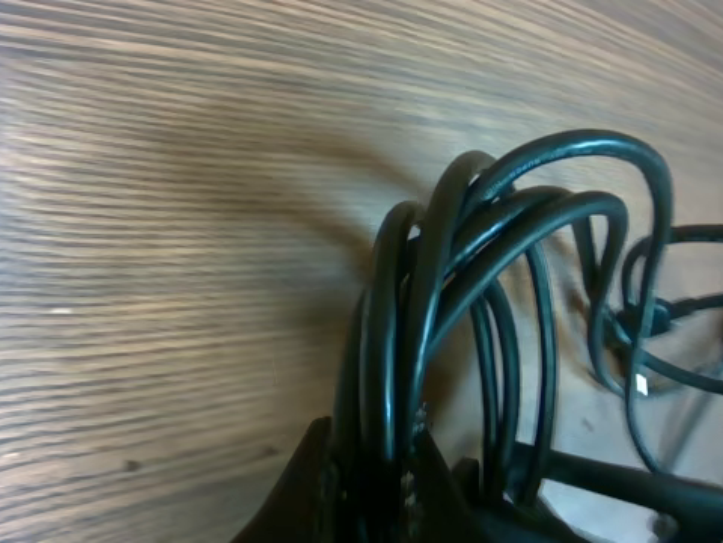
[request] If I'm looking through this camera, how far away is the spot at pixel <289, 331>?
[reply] Around 5.4 inches.
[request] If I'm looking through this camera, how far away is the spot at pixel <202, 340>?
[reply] Around 4.9 inches.
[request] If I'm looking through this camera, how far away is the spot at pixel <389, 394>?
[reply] Around 3.2 inches.
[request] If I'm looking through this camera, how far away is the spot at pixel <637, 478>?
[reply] Around 6.4 inches.
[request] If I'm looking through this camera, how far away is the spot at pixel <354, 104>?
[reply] Around 5.4 inches.
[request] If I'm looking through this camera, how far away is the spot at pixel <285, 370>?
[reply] Around 5.5 inches.
